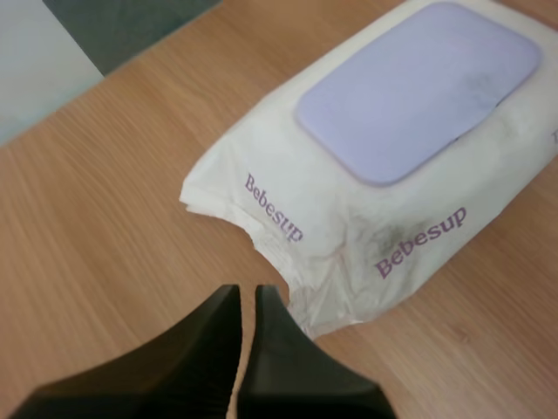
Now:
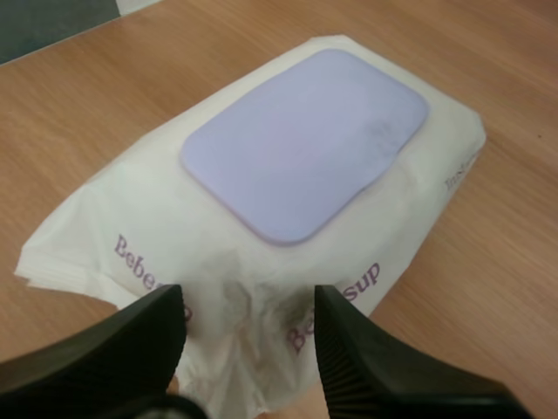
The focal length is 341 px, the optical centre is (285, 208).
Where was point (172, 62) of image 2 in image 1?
[287, 26]
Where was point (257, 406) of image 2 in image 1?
[347, 313]
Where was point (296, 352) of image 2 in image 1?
[383, 277]
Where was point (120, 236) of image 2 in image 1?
[250, 175]
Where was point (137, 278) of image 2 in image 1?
[261, 207]
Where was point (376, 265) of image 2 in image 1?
[462, 209]
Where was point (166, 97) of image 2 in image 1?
[282, 60]
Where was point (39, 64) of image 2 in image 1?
[184, 39]
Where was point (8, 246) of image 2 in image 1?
[169, 183]
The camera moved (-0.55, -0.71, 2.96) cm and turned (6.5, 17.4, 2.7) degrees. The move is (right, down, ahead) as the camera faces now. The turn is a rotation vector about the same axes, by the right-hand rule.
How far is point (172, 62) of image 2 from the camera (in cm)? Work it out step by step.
Same point in image 1: (287, 26)
Lens distortion: small
With the camera's turn undone = (287, 26) rotated by (-6.5, -17.4, -2.7) degrees = (175, 68)
Shift in y = 68 − 62 = 6 px, too small to triangulate
Estimated depth ≈ 26.4 cm
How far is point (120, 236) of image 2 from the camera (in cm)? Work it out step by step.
Same point in image 1: (250, 175)
Lens distortion: small
With the camera's turn undone = (250, 175) rotated by (-6.5, -17.4, -2.7) degrees = (138, 217)
Shift in y = 217 − 236 = -19 px
Pixels from centre = 217 − 208 = 9 px
Depth = (focal length × move down − pixels from centre × move ahead) ÷ shift = (341 × (-0.71) − 9 × 2.96) ÷ (-19) = (-242.11 − 26.64) ÷ (-19) = -268.75 ÷ (-19) = 14.1 cm
